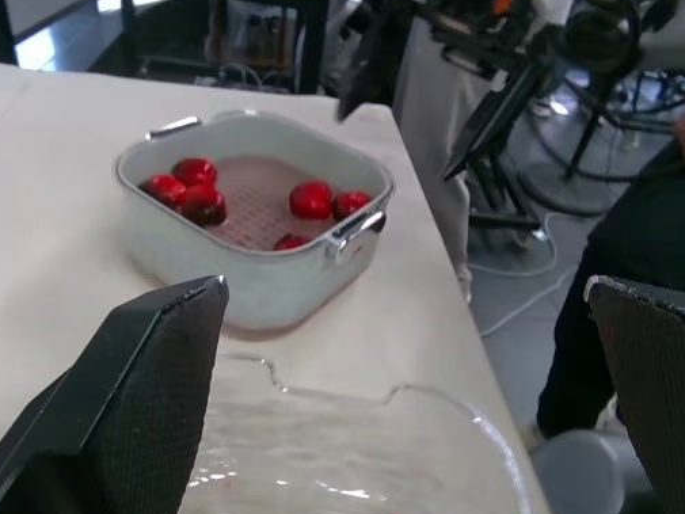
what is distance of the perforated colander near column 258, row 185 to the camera The depth is 411 mm.
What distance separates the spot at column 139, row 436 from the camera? I'd estimate 66 mm.
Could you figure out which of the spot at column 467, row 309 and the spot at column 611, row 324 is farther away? That would be the spot at column 467, row 309.
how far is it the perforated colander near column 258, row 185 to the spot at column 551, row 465 roughly 338 mm
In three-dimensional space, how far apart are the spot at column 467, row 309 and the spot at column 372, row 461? Roughly 149 mm.
